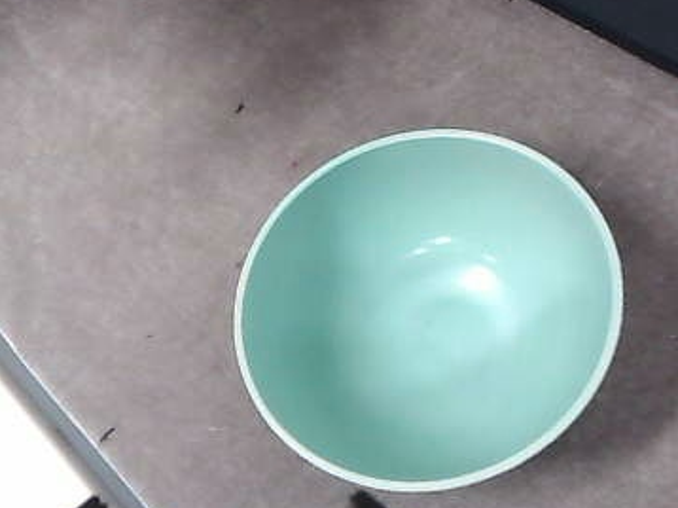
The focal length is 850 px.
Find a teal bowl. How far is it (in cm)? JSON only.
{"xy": [428, 306], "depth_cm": 31.8}
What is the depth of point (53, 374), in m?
0.381
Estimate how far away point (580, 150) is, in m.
0.320
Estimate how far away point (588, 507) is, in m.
0.281
